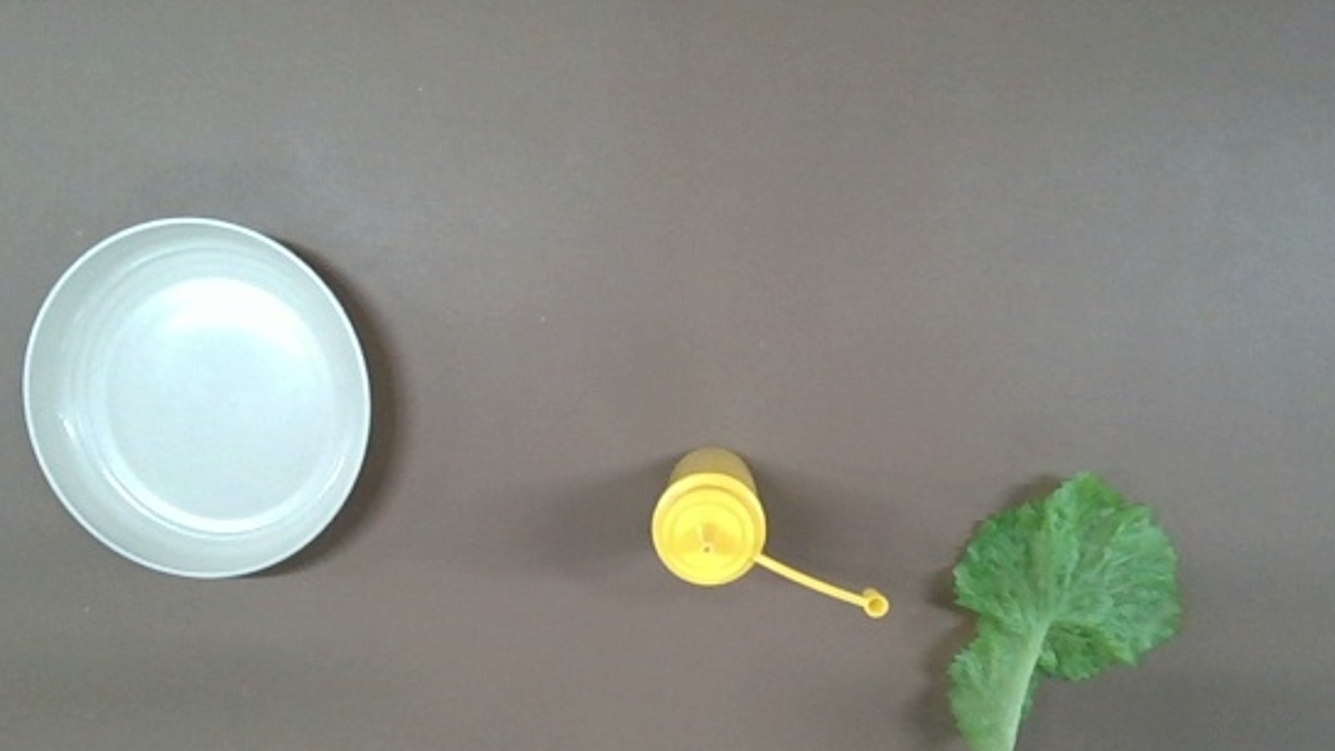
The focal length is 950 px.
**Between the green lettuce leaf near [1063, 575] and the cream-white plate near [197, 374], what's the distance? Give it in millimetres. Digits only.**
493

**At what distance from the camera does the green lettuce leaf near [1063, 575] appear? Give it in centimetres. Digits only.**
50.6

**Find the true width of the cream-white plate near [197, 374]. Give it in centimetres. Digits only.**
19.6

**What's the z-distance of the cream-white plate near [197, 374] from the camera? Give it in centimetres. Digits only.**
53.9

